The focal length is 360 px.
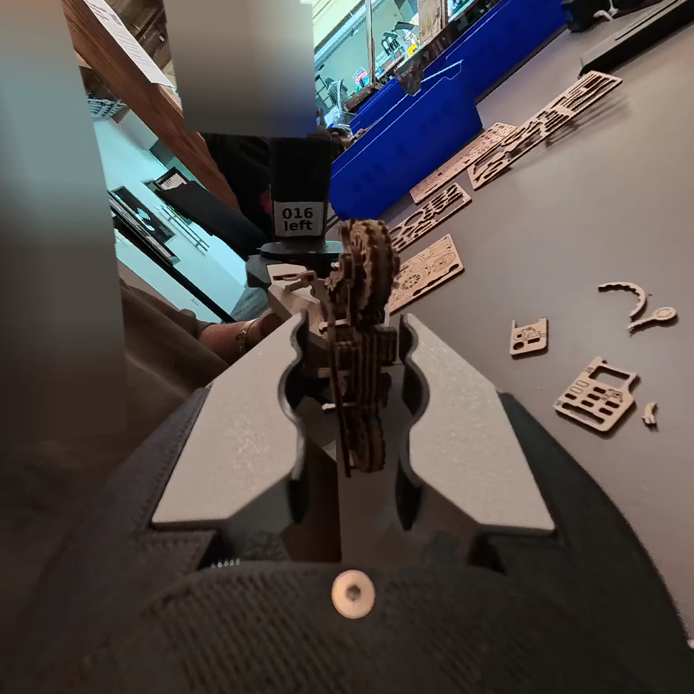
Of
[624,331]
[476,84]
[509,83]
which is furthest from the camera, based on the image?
[476,84]

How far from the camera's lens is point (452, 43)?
3.058ft

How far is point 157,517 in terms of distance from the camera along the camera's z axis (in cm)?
6.4

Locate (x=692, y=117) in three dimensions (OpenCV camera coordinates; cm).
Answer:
(26.6, -17.7, 26.8)

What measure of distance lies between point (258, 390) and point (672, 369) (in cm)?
18.5

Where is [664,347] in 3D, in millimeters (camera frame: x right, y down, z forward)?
(153, 0, 169)

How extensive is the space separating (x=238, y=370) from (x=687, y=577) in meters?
0.159

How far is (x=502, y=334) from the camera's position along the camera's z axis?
247 millimetres

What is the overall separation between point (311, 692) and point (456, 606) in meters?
0.021

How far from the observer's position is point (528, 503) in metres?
0.065

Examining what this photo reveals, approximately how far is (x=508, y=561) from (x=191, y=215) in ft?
4.450

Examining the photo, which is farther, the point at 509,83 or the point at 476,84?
the point at 476,84

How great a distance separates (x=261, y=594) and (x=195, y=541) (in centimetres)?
1.7

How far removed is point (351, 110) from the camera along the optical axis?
215.9 centimetres

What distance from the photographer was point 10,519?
0.160m

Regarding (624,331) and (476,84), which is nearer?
(624,331)

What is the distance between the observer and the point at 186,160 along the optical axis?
1.793 m

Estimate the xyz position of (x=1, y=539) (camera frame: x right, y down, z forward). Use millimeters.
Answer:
(-144, 80, 153)

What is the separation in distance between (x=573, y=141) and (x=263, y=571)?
0.467 metres

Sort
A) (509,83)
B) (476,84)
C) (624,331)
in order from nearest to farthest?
(624,331) → (509,83) → (476,84)

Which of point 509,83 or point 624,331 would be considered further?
point 509,83

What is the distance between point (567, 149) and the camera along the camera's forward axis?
1.195 feet

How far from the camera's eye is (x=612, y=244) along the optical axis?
0.774 ft
